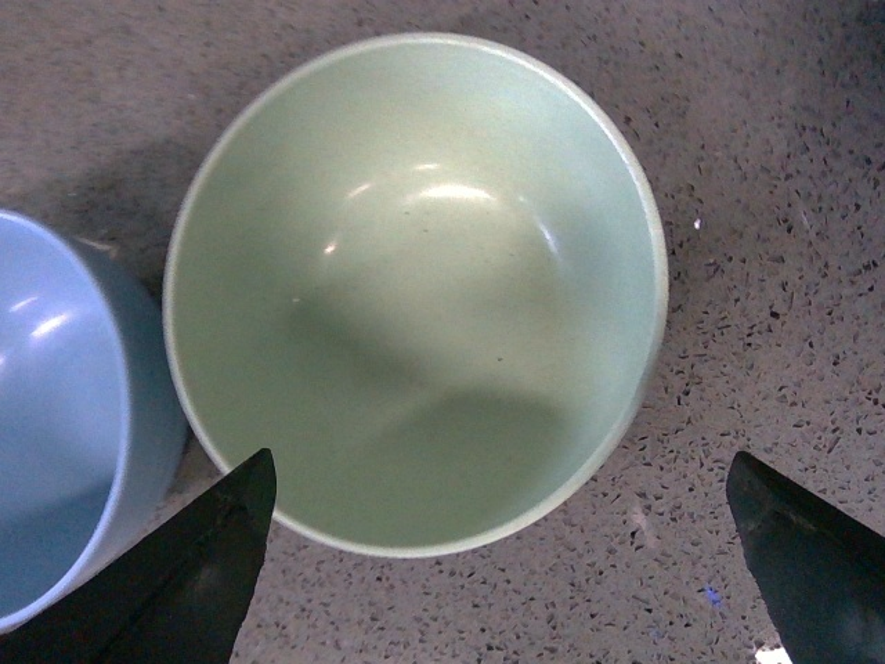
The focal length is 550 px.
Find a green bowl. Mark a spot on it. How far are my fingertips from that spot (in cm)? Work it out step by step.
Where the fingertips would meet: at (486, 462), depth: about 10.0 cm
Green bowl: at (416, 303), depth: about 18.2 cm
Ahead = object depth - fingertip depth = 18.2 - 10.0 = 8.2 cm
Right of the fingertips: about -1.6 cm
Down from the fingertips: about -3.4 cm
Straight-line distance = sqrt(ahead^2 + right^2 + down^2) = sqrt(8.2^2 + (-1.6)^2 + (-3.4)^2) = 9.0 cm
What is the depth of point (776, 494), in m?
0.086
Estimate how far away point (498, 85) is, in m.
0.130
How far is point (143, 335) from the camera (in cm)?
15.4
